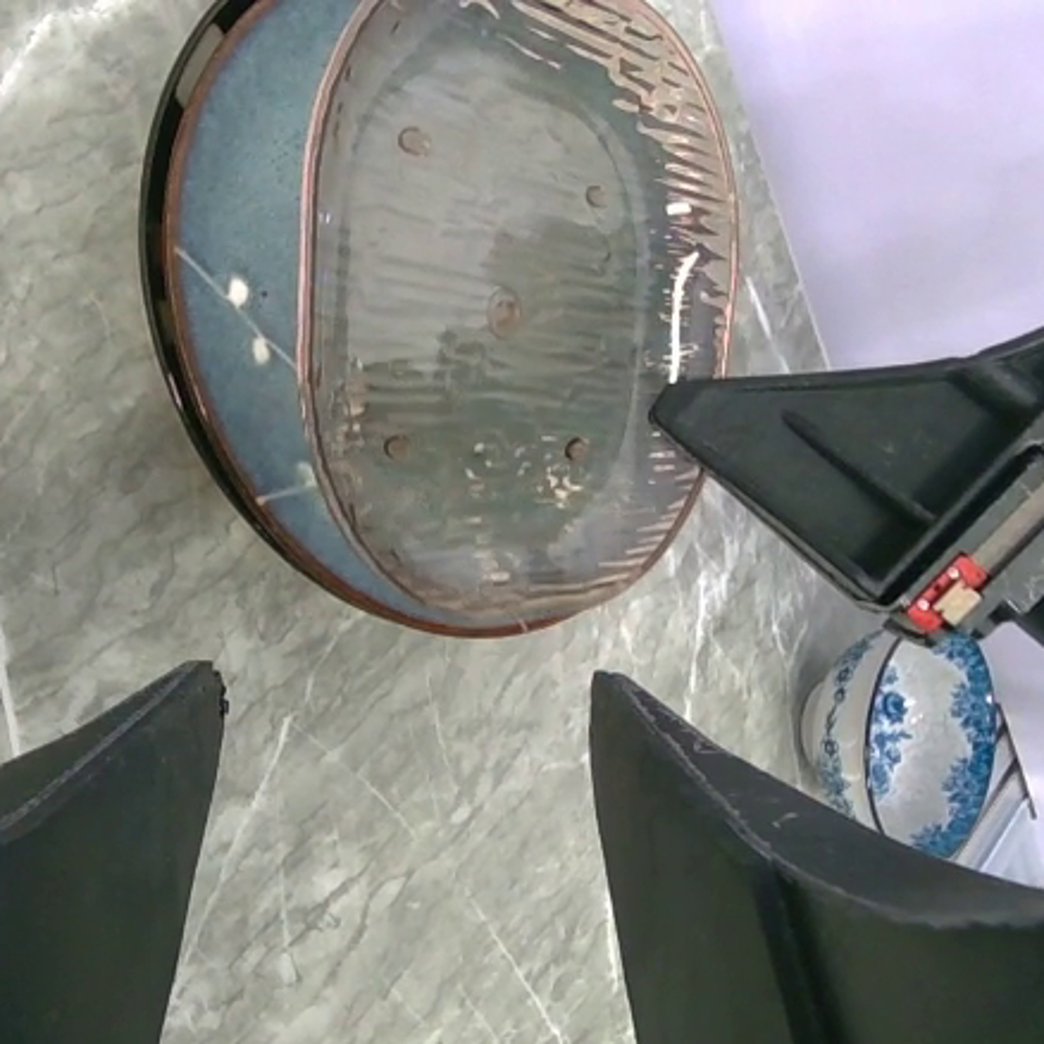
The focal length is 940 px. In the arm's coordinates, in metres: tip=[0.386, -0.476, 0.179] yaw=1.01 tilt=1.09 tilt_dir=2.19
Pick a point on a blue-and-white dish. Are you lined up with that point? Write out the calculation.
Blue-and-white dish: at (904, 721)
Spot straight below the gripper: (112, 666)
Offset right in the picture ≈ 0.400 m
Offset up in the picture ≈ -0.029 m
Picture right, in the arm's axes = (cos(yaw), sin(yaw)) = (cos(1.01), sin(1.01)) = (0.532, 0.847)
Picture up, in the arm's axes = (-sin(yaw), cos(yaw)) = (-0.847, 0.532)
Move = offset right · picture right + offset up · picture up = 0.400 · (0.532, 0.847) + (-0.029) · (-0.847, 0.532) = (0.237, 0.323) m
Target = tip + move = (0.386, -0.476) + (0.237, 0.323) = (0.623, -0.153) m
Length of the move = √(0.237² + 0.323²) = 0.401 m
Lined up (within 0.02 m)? 0.401 ≥ 0.02, so no
